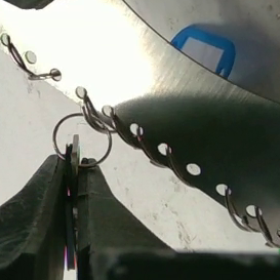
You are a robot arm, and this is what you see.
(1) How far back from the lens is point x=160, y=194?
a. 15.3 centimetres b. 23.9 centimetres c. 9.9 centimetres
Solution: b.
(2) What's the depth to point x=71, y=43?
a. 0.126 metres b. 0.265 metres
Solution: a.
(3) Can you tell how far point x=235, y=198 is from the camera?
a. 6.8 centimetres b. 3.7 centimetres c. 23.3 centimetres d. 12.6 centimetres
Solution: d.
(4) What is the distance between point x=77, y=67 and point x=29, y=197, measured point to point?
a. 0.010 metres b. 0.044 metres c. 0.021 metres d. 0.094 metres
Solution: b.
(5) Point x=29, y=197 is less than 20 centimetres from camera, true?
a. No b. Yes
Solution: b.
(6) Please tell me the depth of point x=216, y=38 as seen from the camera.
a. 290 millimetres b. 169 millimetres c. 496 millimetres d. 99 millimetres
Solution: b.
